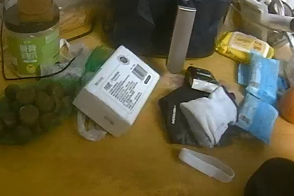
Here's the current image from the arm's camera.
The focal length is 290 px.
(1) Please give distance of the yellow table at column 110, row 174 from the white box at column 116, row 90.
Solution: Roughly 11.7 cm.
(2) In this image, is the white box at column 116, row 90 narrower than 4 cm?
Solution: nope
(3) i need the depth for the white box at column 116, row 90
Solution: 40.8 cm from the camera.
